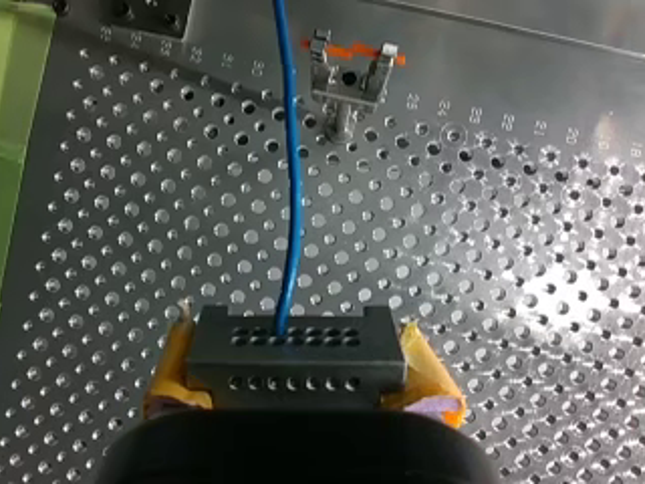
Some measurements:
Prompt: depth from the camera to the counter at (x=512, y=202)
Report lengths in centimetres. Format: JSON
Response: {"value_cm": 38.9}

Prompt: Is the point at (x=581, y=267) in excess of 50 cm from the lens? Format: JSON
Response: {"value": false}

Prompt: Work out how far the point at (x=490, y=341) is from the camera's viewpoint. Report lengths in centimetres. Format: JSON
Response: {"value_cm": 39.1}

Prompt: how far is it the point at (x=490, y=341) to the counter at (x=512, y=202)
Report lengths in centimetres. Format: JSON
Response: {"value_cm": 8.9}

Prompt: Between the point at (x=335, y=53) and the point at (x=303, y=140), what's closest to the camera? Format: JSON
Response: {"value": "point at (x=335, y=53)"}

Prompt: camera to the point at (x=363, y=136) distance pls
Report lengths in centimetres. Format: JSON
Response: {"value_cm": 38.8}

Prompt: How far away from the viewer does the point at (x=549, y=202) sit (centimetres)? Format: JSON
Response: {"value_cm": 39.0}

